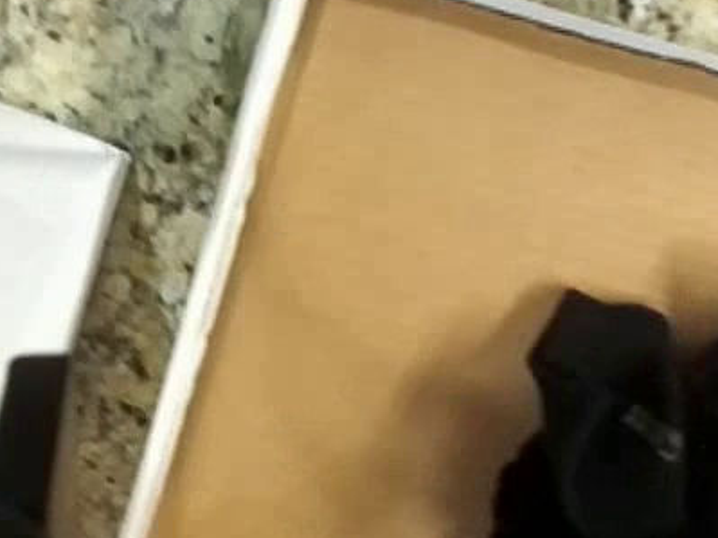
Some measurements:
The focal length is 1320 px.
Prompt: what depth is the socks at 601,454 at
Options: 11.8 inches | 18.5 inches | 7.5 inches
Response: 18.5 inches

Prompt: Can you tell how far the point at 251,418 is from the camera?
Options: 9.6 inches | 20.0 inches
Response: 20.0 inches

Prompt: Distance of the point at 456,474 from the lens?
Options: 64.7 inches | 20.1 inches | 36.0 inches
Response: 20.1 inches

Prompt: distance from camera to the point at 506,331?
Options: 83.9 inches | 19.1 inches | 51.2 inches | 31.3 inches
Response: 19.1 inches

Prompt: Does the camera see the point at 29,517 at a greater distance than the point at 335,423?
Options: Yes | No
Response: No

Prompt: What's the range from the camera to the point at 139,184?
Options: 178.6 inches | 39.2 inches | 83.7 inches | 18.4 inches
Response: 18.4 inches

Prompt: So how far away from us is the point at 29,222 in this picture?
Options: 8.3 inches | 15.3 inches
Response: 15.3 inches

